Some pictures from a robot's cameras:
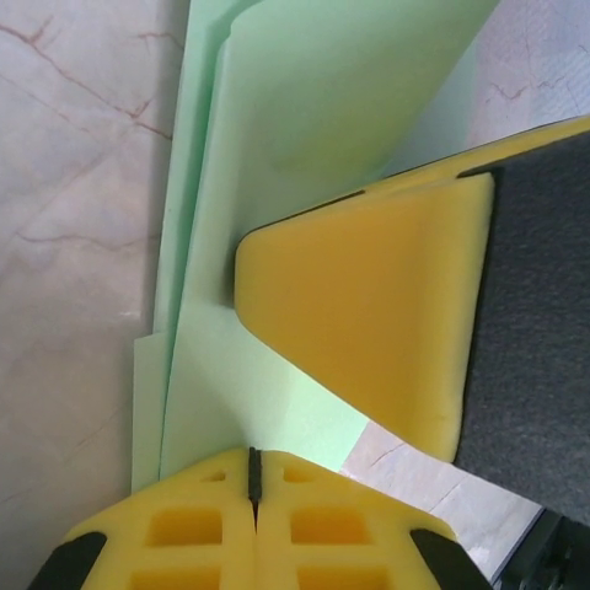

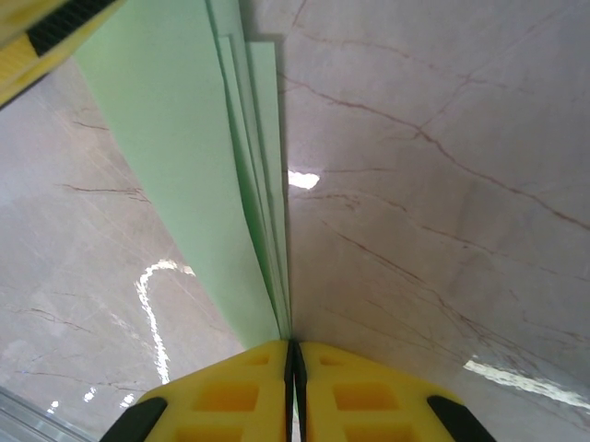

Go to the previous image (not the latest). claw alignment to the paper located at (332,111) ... right by 1.4 cm and up by 6.4 cm
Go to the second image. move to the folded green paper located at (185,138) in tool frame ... left by 2.3 cm, up by 5.6 cm and forward by 0.4 cm
